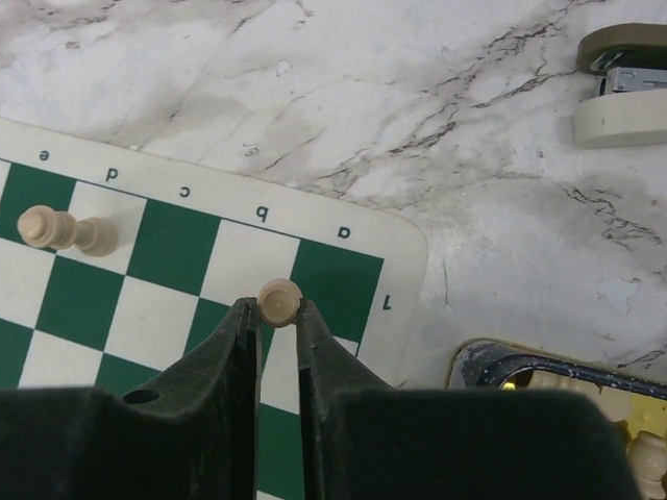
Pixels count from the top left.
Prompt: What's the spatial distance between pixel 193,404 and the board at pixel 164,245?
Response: Approximately 0.151 metres.

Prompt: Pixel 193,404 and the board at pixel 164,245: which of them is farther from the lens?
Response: The board at pixel 164,245 is farther.

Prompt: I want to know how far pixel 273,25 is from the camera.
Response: It's roughly 0.207 metres from the lens.

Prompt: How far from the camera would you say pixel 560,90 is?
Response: It's 0.199 metres away.

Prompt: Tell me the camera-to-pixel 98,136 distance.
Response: Depth: 0.208 metres.

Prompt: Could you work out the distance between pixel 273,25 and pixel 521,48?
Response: Looks like 0.110 metres.

